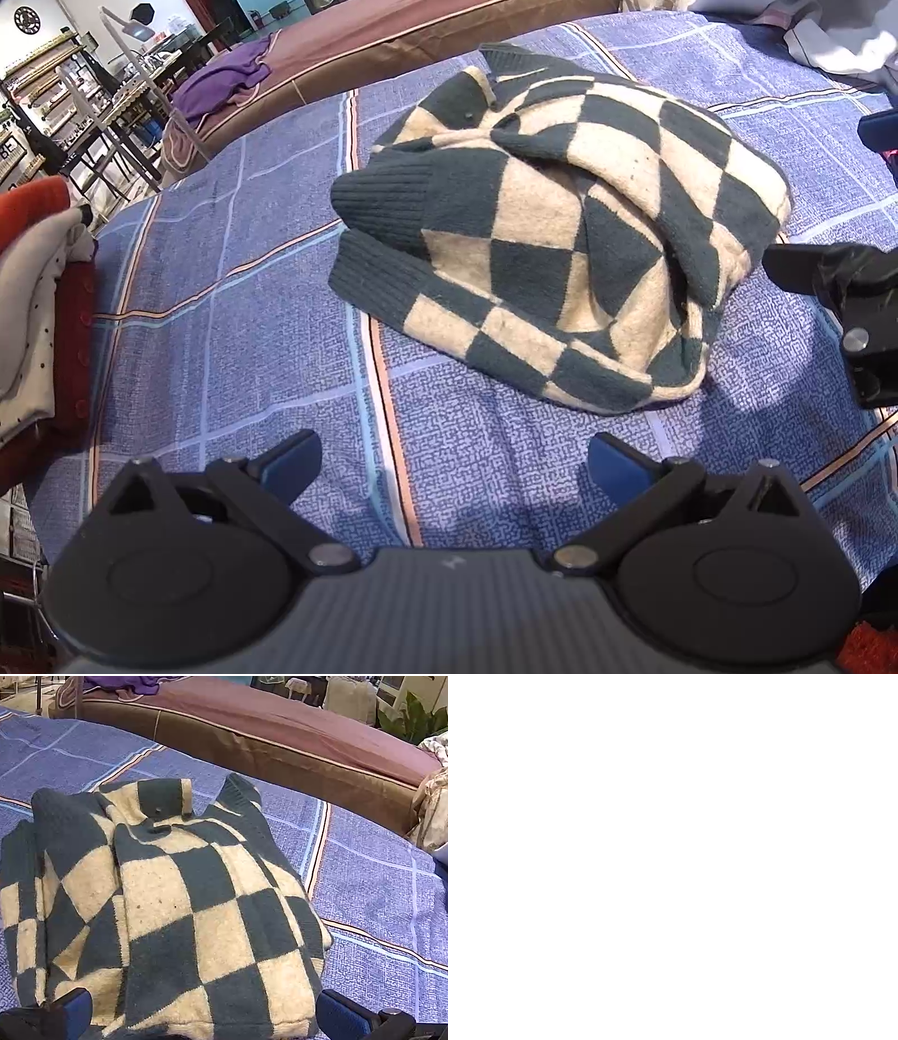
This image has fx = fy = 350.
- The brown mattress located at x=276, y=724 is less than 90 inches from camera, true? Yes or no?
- yes
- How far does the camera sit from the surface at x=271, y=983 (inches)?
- Estimated at 8.7 inches.
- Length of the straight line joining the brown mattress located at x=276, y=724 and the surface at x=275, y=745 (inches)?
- My estimate is 2.9 inches.
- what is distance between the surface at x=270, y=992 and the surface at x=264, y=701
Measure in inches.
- 42.6 inches
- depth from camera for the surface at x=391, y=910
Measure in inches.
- 15.1 inches, roughly.
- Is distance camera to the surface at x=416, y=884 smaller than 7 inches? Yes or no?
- no
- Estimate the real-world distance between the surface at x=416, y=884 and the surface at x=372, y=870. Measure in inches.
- It's about 2.7 inches.
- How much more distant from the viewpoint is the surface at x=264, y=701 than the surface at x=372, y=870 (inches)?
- 26.2 inches more distance.
